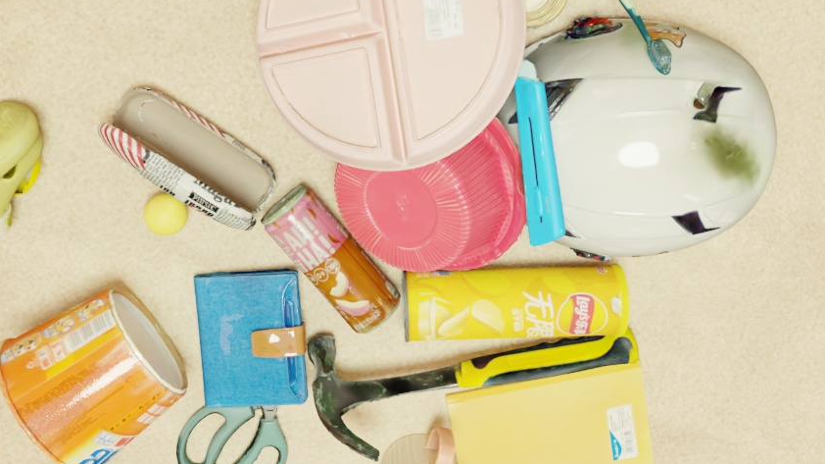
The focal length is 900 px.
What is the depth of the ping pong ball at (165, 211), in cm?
84.2
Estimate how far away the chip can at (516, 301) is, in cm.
87.0
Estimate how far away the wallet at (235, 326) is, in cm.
87.1
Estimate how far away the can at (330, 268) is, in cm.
85.4
